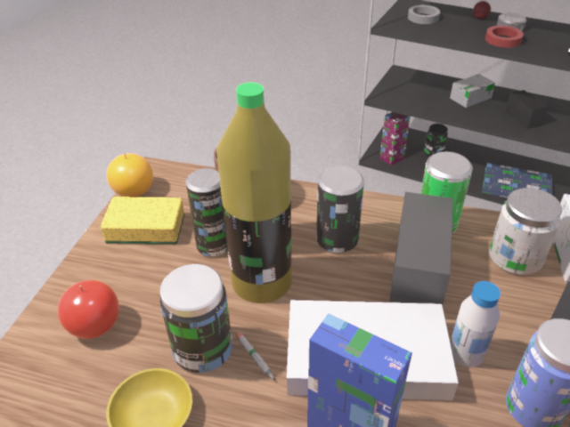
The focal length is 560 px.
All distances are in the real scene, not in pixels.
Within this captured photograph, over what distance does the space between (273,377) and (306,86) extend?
2108 mm

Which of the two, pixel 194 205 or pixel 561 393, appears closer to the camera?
pixel 561 393

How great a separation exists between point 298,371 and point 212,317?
121mm

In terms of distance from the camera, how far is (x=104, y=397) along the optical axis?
68.5 cm

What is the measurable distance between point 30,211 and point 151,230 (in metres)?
1.330

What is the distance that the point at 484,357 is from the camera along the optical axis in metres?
0.716

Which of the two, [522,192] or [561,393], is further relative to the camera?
[522,192]

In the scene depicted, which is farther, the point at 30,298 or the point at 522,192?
the point at 30,298

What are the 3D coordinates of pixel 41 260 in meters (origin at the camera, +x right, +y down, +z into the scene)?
(-0.782, 0.150, 1.813)

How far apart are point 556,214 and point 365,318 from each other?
29.7cm

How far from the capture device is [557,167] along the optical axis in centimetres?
211.8

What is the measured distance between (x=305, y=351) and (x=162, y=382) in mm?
178

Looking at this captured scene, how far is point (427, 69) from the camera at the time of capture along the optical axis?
275.2 centimetres

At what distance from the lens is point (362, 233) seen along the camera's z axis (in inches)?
35.27

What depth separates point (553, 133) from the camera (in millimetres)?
1820

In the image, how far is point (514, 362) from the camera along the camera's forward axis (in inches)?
28.08

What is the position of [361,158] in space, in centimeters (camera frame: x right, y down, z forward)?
(29.4, -21.1, 218.0)

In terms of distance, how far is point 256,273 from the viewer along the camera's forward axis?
2.465ft

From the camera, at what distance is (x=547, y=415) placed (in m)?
0.615

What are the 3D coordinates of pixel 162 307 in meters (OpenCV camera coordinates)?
(-0.142, 0.109, 0.653)

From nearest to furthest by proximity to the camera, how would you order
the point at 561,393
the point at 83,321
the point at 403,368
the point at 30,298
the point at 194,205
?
the point at 403,368 < the point at 561,393 < the point at 83,321 < the point at 194,205 < the point at 30,298

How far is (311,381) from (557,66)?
1418 mm

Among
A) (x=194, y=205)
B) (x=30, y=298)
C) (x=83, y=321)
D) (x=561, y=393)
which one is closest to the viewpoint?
(x=561, y=393)
